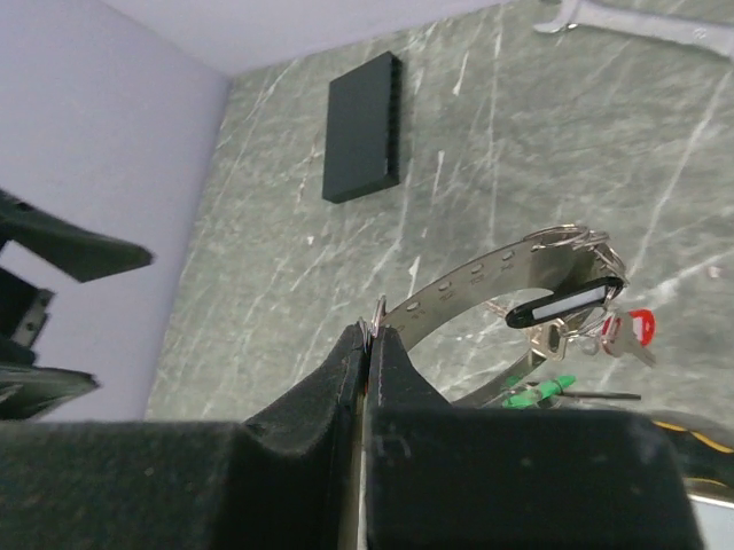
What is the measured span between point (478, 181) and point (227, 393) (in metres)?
0.45

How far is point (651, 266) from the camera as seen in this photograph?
351 millimetres

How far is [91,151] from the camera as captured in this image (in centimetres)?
76.6

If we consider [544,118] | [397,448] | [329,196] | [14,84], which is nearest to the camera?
[397,448]

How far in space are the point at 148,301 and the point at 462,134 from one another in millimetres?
609

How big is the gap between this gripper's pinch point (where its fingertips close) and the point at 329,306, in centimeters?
43.8

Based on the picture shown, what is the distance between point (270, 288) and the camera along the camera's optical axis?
673mm

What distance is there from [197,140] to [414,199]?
516mm

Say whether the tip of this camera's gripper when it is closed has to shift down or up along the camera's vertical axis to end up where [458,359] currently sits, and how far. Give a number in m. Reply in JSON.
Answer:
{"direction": "down", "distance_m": 0.059}

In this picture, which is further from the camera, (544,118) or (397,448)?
(544,118)

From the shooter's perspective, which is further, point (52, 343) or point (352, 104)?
point (52, 343)

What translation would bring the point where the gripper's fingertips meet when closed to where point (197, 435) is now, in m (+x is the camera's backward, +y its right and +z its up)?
(0.115, -0.014, 0.007)

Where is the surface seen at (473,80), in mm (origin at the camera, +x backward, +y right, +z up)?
(-503, 109, 199)

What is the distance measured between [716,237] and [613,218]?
0.07 meters

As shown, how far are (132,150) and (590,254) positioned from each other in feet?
2.62

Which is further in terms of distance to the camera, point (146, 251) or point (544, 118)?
point (544, 118)

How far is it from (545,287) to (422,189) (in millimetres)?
349

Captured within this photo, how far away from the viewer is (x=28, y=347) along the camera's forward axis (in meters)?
0.33

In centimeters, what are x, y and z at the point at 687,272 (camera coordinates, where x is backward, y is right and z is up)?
(-33.5, 22.5, 0.2)

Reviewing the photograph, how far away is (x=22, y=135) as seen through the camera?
0.71m

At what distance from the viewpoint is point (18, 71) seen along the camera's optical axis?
0.69m

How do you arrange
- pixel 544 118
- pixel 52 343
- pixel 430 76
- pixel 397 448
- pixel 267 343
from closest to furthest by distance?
pixel 397 448, pixel 544 118, pixel 430 76, pixel 267 343, pixel 52 343

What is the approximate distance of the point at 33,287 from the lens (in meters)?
0.35

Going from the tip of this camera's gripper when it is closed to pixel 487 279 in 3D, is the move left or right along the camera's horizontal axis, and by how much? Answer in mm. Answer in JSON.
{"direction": "right", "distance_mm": 39}

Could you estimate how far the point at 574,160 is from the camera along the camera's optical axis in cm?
41.0

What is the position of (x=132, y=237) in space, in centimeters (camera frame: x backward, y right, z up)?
(-82.2, -37.8, 6.0)

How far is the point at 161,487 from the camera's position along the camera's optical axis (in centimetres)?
3.2
